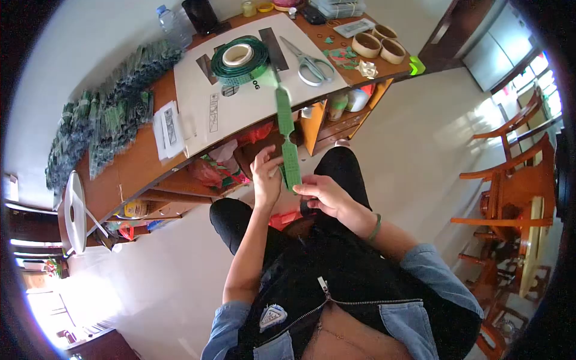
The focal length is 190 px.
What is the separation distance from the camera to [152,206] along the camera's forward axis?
0.689 metres

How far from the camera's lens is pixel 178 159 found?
14.65 inches

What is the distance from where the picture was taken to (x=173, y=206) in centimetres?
83.9

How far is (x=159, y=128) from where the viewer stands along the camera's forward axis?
0.385 metres

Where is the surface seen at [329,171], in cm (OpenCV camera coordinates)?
(13.1, -2.6, 57.8)

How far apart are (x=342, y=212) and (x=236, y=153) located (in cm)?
63.5

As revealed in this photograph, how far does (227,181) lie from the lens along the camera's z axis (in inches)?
40.75

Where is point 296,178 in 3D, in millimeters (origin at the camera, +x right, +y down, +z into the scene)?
(18, -3, 385)

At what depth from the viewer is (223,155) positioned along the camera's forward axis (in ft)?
2.643

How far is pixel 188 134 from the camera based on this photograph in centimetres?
37.6

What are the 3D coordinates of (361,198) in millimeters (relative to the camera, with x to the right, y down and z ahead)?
(222, 55, 526)

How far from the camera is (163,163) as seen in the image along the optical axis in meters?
0.371

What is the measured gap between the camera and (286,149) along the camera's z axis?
1.235 feet

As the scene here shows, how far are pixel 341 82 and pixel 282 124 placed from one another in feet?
0.558

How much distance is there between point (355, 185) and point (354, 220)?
0.214 meters
